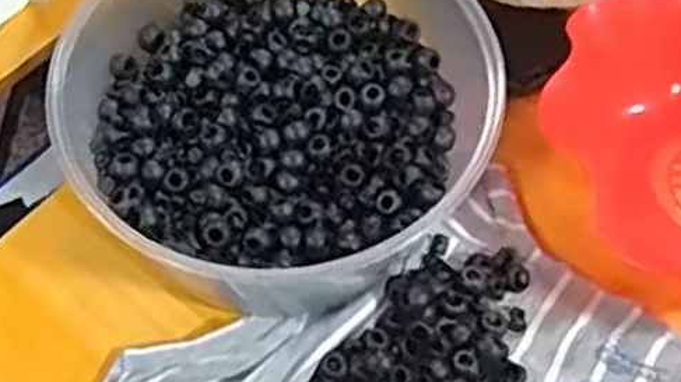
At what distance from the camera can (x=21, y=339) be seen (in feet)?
1.62

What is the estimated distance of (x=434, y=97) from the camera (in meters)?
0.51

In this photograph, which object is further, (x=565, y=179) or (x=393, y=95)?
(x=565, y=179)

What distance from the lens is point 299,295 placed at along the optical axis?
500 millimetres

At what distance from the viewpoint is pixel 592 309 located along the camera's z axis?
51.7 cm

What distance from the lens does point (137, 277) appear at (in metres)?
0.52

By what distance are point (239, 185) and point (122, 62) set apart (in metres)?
0.10

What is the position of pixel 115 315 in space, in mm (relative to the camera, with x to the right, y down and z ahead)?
(-127, 71, 511)

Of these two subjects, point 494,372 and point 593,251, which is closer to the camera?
point 494,372

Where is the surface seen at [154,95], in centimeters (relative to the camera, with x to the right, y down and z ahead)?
(-10.3, -5.2, 49.7)

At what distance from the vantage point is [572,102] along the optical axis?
574 mm

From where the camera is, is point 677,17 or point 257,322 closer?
point 257,322

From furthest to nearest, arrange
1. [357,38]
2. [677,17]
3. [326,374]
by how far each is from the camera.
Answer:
[677,17]
[357,38]
[326,374]

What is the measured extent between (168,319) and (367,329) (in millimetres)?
113

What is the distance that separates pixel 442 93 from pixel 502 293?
11.3 centimetres

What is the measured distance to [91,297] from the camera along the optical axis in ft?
1.68

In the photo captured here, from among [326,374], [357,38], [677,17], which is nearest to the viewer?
[326,374]

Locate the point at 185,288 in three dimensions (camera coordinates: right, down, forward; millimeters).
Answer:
(-89, 56, 522)

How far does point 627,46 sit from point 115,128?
31.2 cm

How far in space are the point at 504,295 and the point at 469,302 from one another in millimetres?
25

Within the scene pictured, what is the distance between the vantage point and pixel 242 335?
19.12 inches

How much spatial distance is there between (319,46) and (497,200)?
0.441 feet

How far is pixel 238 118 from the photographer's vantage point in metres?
0.51
